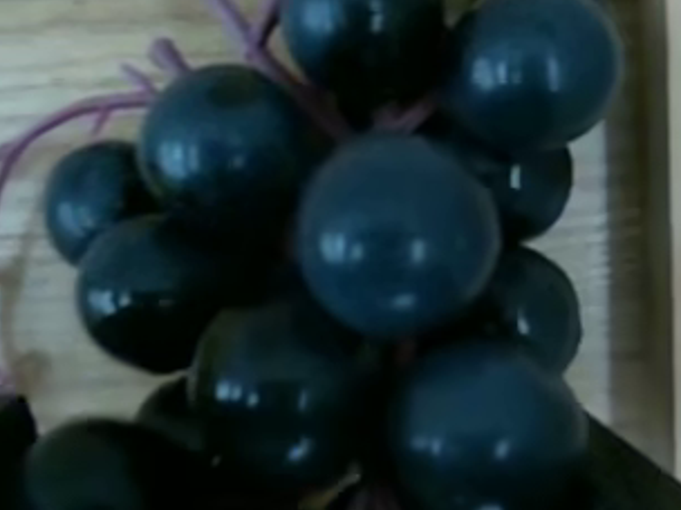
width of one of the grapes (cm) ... 2.0
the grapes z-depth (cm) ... 8.0
